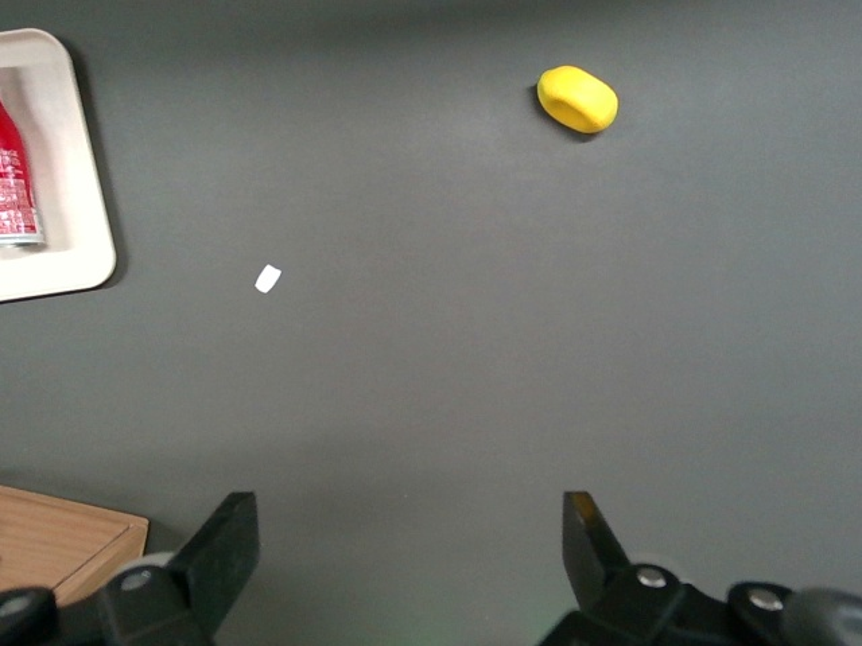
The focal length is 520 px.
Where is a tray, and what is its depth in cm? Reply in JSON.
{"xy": [68, 269], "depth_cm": 56.7}
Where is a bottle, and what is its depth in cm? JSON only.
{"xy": [16, 189], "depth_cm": 52.8}
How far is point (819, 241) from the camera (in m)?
0.585
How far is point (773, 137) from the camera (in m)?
0.571
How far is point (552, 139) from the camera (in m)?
0.565
